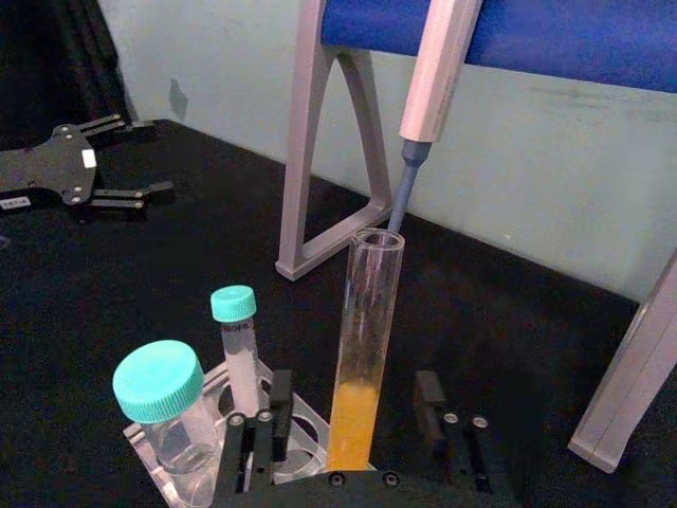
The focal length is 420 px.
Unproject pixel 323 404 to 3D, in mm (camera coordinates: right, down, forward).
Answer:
(-9, 106, 294)

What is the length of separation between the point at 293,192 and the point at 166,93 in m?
0.55

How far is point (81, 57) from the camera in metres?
0.80

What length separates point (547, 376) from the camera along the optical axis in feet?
1.00

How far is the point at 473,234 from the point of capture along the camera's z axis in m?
0.45

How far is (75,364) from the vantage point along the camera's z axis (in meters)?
0.33

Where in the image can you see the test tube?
(365, 318)

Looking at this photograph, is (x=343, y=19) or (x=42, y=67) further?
(x=42, y=67)

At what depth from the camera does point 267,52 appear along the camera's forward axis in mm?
544

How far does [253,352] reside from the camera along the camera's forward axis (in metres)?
0.22

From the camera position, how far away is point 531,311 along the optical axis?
1.180ft

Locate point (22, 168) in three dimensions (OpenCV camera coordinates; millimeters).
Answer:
(-236, -64, 310)

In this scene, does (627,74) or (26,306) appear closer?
(627,74)

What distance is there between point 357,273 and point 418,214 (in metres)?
0.37

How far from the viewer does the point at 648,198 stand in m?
0.33

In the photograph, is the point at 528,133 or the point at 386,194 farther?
the point at 386,194

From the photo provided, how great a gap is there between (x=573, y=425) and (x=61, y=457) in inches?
13.22

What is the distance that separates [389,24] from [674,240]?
278 mm
